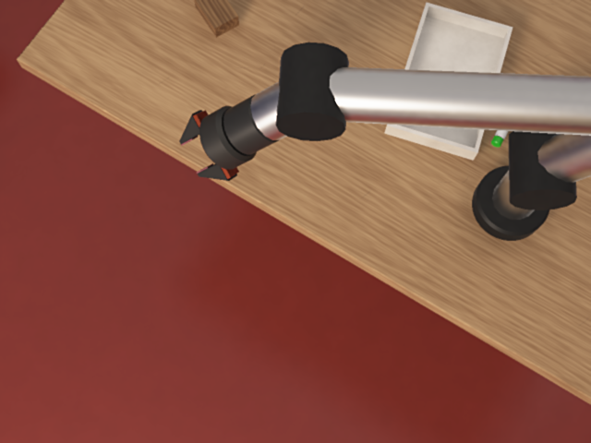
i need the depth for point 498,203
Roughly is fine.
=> 42 inches
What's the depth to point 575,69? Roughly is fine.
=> 47 inches
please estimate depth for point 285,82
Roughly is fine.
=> 34 inches
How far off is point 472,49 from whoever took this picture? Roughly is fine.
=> 47 inches
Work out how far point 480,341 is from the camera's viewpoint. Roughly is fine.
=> 76 inches
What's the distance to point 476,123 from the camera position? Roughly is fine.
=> 33 inches
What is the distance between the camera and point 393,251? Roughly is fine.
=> 43 inches
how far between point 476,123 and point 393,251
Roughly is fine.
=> 12 inches
